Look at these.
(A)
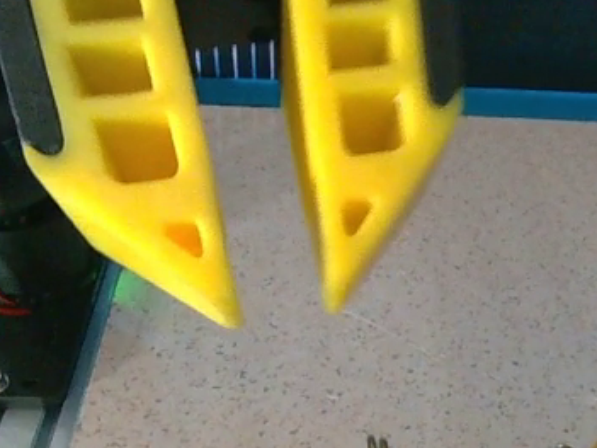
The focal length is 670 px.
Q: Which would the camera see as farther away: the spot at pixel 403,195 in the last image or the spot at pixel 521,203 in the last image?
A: The spot at pixel 521,203 in the last image
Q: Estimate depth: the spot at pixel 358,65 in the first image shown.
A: 11.3cm
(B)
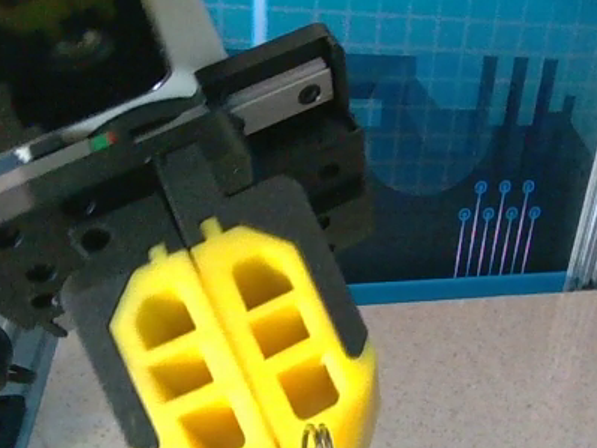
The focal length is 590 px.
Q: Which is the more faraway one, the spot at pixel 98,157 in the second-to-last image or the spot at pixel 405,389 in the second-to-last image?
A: The spot at pixel 405,389 in the second-to-last image
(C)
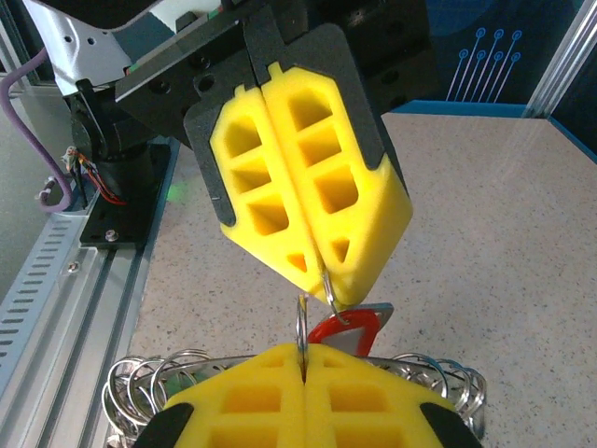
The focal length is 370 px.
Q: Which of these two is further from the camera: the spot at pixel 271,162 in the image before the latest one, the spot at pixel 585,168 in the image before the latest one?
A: The spot at pixel 585,168 in the image before the latest one
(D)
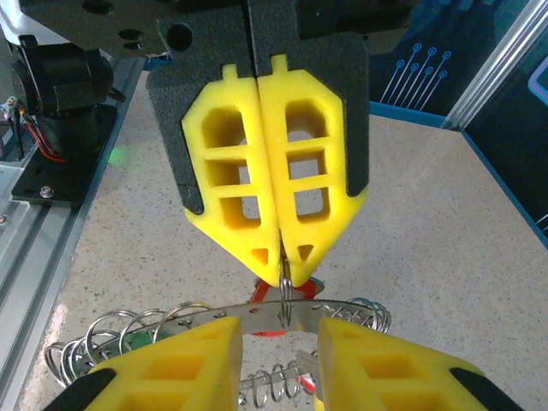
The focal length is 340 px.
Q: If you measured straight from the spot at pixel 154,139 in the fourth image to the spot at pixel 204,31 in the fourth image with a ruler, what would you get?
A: 45.1cm
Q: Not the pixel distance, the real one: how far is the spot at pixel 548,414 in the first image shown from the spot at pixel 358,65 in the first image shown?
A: 32.0cm
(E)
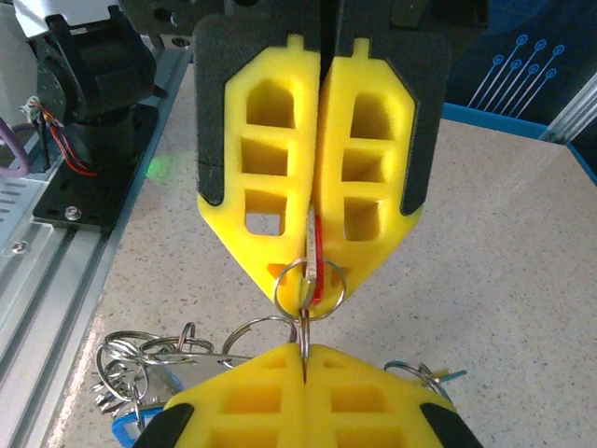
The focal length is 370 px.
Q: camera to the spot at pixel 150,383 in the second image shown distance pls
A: 11.0cm
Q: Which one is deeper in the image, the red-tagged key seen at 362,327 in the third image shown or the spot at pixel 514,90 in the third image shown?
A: The spot at pixel 514,90 in the third image shown
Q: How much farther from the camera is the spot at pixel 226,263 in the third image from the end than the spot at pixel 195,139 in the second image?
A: 27.7cm
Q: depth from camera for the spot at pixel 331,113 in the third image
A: 9.9cm
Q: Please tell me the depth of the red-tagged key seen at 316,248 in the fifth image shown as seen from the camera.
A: 8.3cm
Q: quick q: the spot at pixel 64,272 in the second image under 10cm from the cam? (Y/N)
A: N
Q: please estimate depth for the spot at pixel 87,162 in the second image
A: 12.9cm
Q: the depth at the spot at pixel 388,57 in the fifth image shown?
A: 7.7cm
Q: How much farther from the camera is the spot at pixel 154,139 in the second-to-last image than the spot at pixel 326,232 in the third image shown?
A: 39.8cm
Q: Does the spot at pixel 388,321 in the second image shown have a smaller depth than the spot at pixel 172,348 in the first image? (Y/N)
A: N
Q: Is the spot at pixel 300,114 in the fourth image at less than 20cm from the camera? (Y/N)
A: Y
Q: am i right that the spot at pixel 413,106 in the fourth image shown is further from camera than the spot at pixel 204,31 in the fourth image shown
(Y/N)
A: Y
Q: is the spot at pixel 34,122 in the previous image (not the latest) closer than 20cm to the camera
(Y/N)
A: N
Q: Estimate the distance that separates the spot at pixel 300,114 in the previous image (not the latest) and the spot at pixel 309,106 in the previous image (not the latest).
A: 0.5cm
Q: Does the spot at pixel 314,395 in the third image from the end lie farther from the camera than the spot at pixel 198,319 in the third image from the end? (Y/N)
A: N
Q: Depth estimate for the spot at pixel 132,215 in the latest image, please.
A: 36.7cm
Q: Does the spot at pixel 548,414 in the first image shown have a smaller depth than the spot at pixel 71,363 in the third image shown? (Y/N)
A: N
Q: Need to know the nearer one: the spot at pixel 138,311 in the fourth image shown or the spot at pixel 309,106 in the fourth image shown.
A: The spot at pixel 309,106 in the fourth image shown
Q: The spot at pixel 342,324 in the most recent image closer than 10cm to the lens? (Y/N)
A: N
